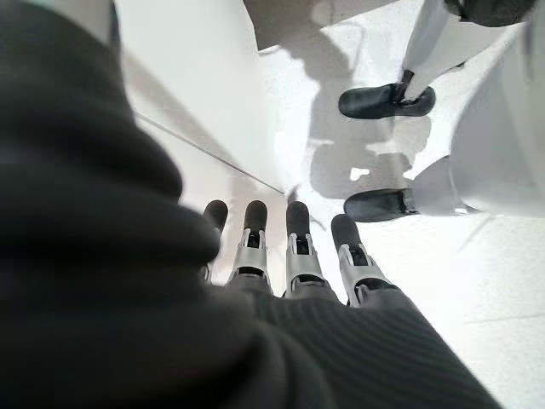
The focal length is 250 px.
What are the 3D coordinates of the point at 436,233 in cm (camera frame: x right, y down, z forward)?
(35.2, 4.9, 48.0)

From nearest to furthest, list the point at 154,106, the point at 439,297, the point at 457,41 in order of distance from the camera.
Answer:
the point at 154,106 < the point at 457,41 < the point at 439,297

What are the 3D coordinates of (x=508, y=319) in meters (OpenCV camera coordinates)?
(0.449, 0.196, 0.430)

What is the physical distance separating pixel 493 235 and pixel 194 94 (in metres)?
0.558

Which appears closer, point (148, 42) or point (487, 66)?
point (148, 42)

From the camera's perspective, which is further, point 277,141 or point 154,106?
point 277,141

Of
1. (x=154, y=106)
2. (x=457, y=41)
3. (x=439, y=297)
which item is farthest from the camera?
(x=439, y=297)

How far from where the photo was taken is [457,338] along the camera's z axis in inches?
17.66

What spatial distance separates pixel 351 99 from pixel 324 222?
26.7cm

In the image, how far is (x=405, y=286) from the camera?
1.596 feet

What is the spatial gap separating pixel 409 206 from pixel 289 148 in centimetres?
27.0

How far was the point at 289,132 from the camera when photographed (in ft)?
1.928

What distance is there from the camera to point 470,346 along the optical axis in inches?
17.36

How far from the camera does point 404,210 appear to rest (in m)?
0.455

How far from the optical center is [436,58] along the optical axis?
0.329 m

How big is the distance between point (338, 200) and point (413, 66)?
0.857 feet

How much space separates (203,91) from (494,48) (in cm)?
60.6

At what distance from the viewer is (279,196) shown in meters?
0.481

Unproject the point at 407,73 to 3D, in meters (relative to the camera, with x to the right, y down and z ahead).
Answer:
(0.248, -0.211, 0.400)

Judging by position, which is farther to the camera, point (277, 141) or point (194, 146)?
point (277, 141)

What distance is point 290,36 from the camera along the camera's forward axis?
2.009 ft

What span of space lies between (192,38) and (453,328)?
61.3 cm

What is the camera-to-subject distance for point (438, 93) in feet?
1.657
